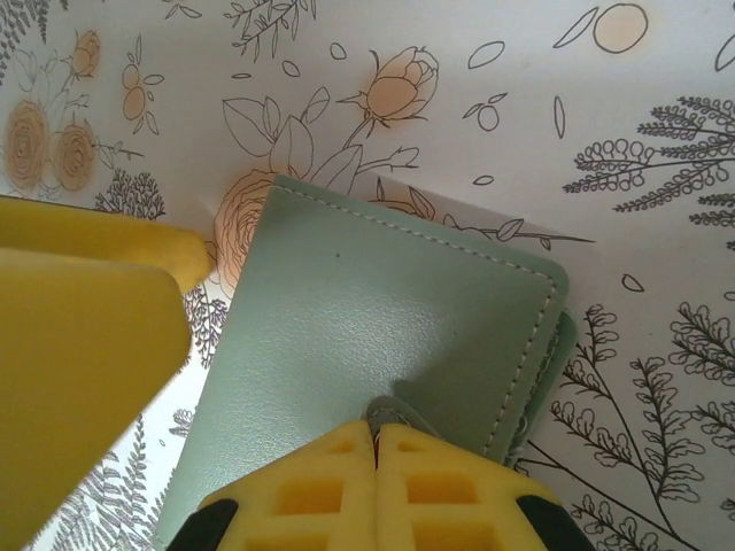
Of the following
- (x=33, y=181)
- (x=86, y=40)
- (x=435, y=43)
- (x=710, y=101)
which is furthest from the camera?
(x=33, y=181)

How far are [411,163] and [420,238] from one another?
0.070 ft

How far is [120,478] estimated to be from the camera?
16.7cm

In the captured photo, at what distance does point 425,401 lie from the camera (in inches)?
3.70

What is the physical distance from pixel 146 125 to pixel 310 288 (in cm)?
9.8

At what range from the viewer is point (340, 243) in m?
0.10

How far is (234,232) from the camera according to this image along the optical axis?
5.31 inches

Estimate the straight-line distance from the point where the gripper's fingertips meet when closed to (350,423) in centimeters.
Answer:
0.9

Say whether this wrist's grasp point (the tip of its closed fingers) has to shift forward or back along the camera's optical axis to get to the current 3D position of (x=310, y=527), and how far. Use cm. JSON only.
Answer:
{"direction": "back", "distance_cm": 3.5}

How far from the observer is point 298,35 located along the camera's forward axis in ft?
0.40

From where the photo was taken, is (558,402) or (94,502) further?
(94,502)

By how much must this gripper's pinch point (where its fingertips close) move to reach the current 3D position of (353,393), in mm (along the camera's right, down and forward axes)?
(-5, -9, 8)

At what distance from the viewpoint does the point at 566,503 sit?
91mm

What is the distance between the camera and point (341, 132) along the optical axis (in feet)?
0.38

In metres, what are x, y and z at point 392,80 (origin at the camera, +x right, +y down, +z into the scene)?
(0.005, -0.047, 0.108)

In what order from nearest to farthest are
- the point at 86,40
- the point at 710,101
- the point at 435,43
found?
the point at 710,101
the point at 435,43
the point at 86,40

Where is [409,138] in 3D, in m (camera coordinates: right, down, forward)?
(0.009, -0.033, 0.106)

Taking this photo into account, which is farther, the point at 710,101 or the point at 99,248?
the point at 99,248

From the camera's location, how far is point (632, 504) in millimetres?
85

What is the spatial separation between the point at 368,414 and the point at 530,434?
34 mm

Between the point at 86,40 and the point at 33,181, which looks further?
the point at 33,181

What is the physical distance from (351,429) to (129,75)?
0.493 feet

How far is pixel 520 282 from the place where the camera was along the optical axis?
0.09 meters

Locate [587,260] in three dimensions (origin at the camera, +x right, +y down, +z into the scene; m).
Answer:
(0.043, -0.003, 0.088)

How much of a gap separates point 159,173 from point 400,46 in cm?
9.4

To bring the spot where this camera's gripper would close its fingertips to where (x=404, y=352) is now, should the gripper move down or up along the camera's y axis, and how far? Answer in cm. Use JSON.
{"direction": "up", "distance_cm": 1.9}
